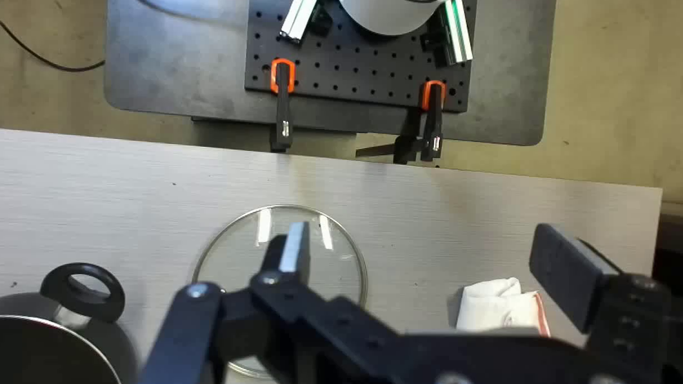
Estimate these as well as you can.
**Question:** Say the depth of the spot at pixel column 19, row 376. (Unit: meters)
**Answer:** 0.435

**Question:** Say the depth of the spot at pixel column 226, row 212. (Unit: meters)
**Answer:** 0.569

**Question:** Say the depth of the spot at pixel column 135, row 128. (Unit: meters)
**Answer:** 1.345

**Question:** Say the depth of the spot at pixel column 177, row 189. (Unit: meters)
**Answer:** 0.553

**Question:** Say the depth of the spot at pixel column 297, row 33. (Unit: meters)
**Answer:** 0.497

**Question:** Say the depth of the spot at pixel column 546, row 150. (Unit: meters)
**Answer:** 1.673

